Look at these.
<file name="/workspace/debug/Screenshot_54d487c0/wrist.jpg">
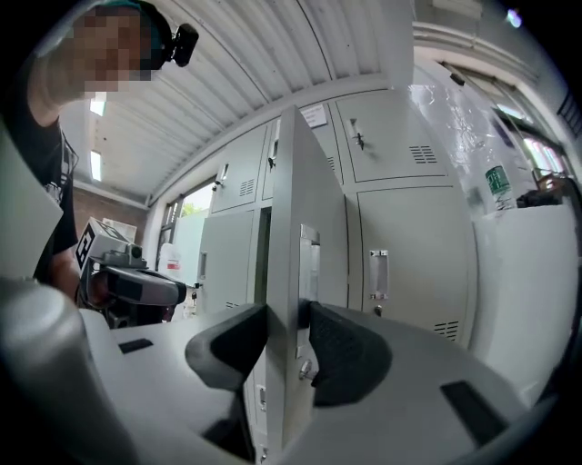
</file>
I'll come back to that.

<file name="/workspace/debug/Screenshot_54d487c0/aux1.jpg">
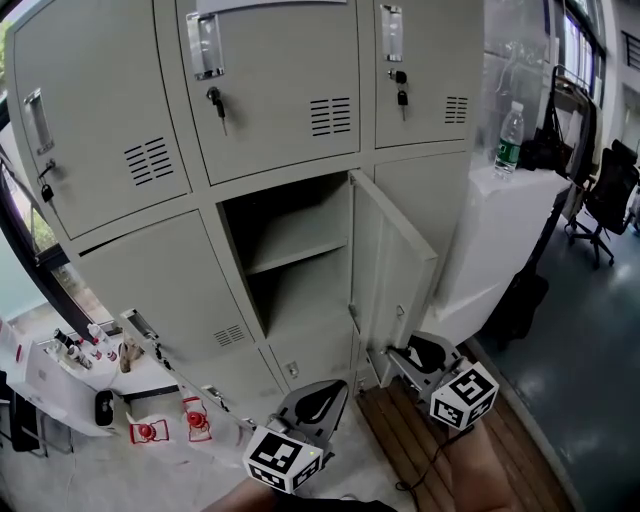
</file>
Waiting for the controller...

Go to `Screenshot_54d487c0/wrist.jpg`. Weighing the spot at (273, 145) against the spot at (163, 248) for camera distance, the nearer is the spot at (273, 145).
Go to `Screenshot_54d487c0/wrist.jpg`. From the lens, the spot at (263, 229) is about 43.4 cm away.
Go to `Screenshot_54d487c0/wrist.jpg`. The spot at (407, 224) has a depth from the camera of 24.8 cm.
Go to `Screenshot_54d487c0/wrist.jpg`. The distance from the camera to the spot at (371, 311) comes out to 24.3 cm.
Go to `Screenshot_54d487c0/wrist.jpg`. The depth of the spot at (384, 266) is 25.4 cm.
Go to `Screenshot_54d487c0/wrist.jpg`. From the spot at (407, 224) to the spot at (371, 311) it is 20.5 cm.
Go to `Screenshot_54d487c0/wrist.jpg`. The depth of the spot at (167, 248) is 121.0 cm.
